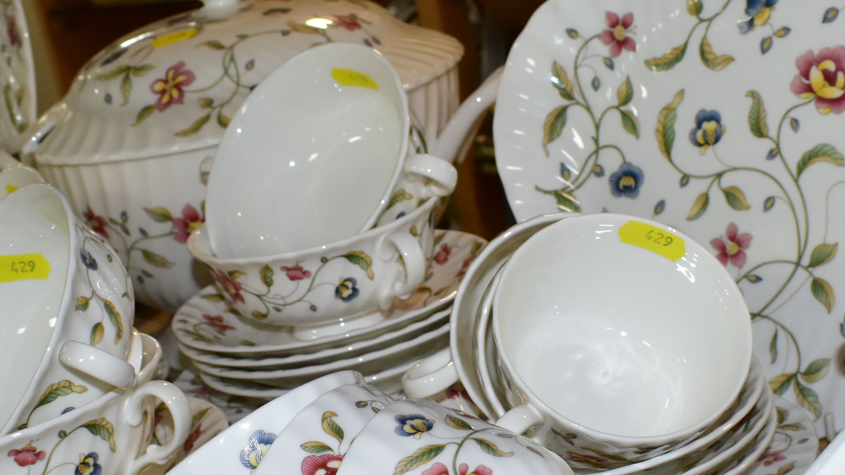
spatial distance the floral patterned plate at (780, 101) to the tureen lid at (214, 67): 31.0 cm
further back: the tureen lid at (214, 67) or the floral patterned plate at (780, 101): the tureen lid
